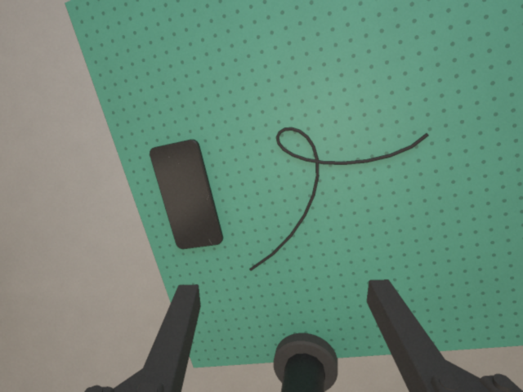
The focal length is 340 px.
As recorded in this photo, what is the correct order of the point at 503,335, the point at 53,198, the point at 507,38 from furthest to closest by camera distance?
the point at 53,198 > the point at 503,335 > the point at 507,38

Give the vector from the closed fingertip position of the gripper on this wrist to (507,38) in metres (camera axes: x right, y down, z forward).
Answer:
(0.234, -0.198, 0.191)

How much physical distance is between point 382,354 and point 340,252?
0.158m

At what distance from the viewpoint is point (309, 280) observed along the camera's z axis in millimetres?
452

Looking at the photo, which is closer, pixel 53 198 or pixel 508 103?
pixel 508 103

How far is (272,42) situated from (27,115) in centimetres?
146.9

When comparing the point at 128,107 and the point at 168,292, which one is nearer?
the point at 128,107

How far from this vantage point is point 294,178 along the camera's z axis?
418 mm

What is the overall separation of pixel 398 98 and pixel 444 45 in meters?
0.065

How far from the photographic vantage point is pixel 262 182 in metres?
0.427

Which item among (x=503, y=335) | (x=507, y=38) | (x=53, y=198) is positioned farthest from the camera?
(x=53, y=198)

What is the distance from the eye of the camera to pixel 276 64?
0.386 metres

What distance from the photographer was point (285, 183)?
1.383 ft

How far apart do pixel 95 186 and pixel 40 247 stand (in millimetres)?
469

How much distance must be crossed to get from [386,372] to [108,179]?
1.437m

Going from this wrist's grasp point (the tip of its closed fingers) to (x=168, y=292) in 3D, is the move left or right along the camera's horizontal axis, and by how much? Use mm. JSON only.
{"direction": "left", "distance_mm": 148}

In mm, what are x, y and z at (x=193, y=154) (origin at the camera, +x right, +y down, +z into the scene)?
(-86, -52, 427)

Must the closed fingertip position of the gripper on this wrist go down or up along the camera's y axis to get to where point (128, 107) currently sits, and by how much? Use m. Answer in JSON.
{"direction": "up", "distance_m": 0.156}

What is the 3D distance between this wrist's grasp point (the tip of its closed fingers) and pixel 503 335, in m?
0.420

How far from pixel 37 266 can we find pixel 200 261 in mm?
1569

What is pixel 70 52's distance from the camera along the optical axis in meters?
1.320

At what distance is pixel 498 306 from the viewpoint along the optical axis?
0.410 meters

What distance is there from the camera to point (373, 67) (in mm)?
366

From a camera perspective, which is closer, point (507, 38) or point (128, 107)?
point (507, 38)

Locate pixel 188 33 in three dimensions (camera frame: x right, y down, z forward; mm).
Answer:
(-85, -190, 396)

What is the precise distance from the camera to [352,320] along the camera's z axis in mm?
455

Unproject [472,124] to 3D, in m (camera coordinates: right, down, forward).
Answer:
(0.226, -0.077, 0.362)
